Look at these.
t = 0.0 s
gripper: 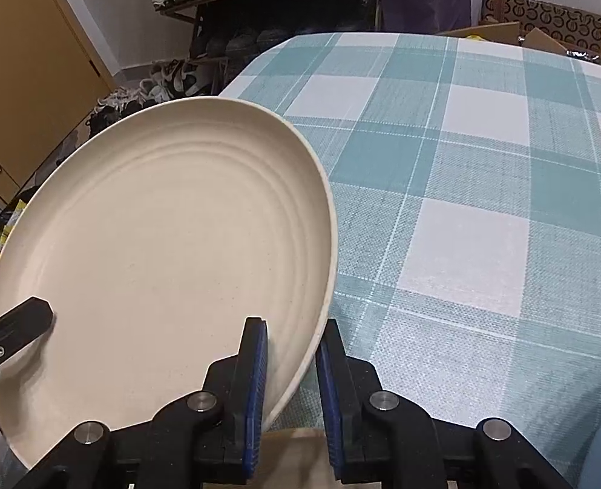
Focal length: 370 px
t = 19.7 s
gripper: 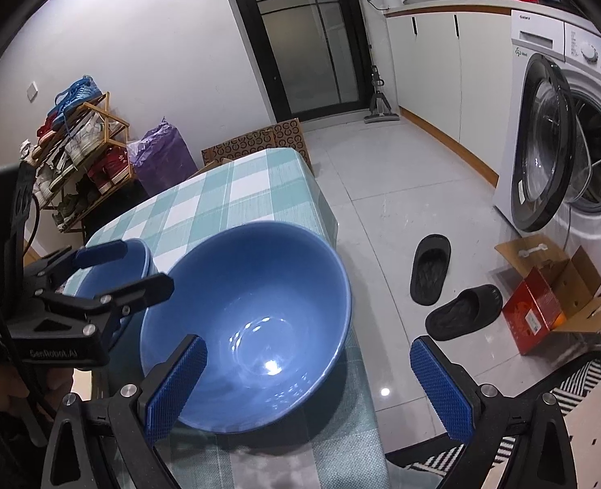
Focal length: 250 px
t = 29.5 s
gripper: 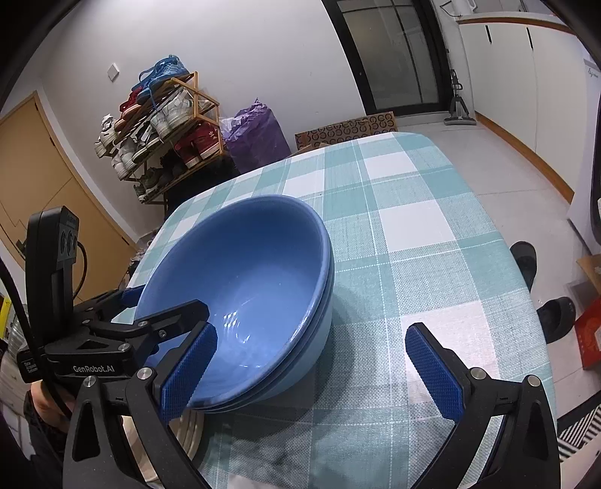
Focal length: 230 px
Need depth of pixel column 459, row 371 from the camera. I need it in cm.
6.5 cm
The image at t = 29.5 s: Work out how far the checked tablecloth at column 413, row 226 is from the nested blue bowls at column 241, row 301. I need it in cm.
20.1 cm
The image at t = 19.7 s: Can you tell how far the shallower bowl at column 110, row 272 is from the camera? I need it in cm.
26.7 cm
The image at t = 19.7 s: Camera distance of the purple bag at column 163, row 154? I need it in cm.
83.9 cm
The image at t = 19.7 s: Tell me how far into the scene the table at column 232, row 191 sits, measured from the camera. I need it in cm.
45.2 cm
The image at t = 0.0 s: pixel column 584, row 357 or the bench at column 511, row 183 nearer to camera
pixel column 584, row 357
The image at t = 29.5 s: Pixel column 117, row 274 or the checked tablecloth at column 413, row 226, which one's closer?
the checked tablecloth at column 413, row 226
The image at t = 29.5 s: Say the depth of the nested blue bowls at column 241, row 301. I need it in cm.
21.7 cm
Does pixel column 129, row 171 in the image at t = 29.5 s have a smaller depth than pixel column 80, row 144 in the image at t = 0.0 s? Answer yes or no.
yes
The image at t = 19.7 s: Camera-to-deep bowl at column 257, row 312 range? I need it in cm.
23.4 cm
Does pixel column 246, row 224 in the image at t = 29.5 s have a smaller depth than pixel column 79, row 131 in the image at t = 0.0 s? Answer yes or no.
yes
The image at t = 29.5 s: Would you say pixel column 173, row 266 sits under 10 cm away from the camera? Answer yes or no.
no
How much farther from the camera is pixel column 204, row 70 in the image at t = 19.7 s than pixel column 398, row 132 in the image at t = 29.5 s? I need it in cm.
44.4 cm
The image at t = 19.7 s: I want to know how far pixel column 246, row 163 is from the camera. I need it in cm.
52.4 cm
